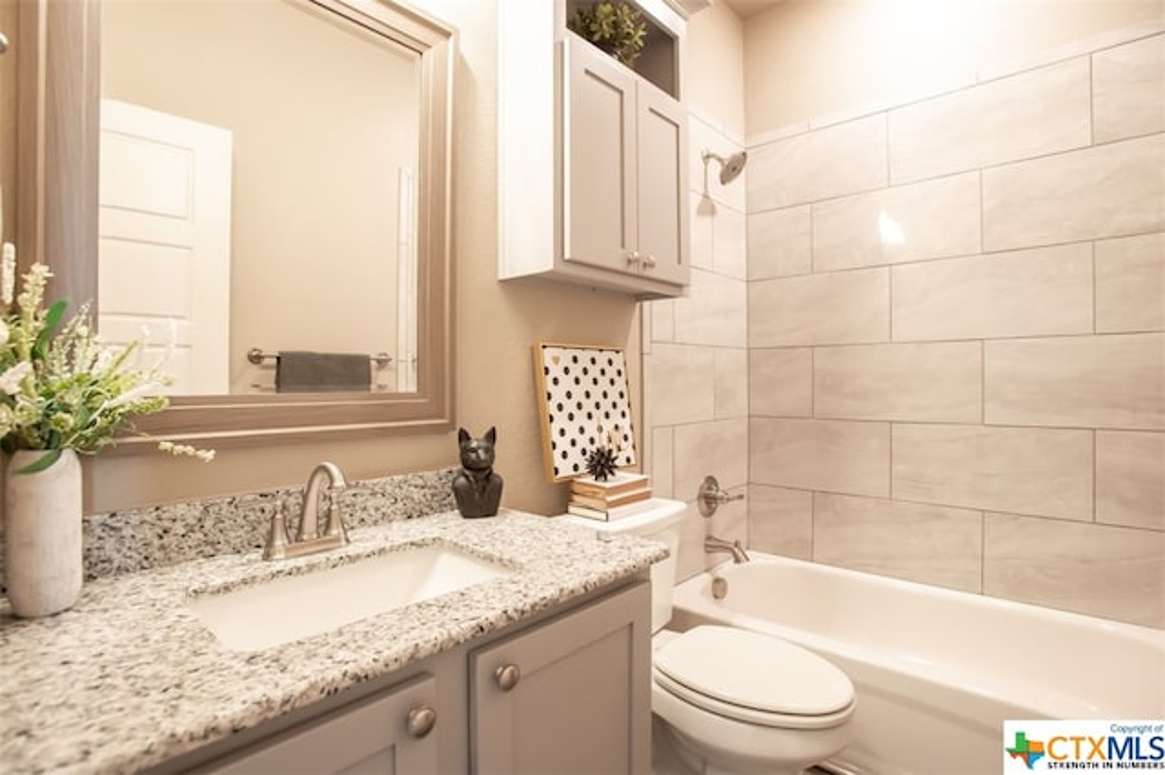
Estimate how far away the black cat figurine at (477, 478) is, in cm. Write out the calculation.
Edges: (463, 427), (466, 518)
Real size ≈ 21.2 cm
Size in pixels = √((466 - 463)² + (518 - 427)²) = 91 px
Focal length ≈ 580 px
Depth = focal length · real size / size in pixels = 580 · 21.2 / 91 = 135.1 cm
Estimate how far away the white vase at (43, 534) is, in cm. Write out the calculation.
Edges: (42, 452), (41, 617)
Real size ≈ 21.9 cm
Size in pixels = √((42 - 41)² + (617 - 452)²) = 165 px
Depth = focal length · real size / size in pixels = 580 · 21.9 / 165 = 77.0 cm
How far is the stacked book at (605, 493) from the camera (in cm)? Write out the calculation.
Edges: (568, 502), (652, 491)
Real size ≈ 24.3 cm
Size in pixels = √((652 - 568)² + (502 - 491)²) = 85 px
Depth = focal length · real size / size in pixels = 580 · 24.3 / 85 = 165.8 cm
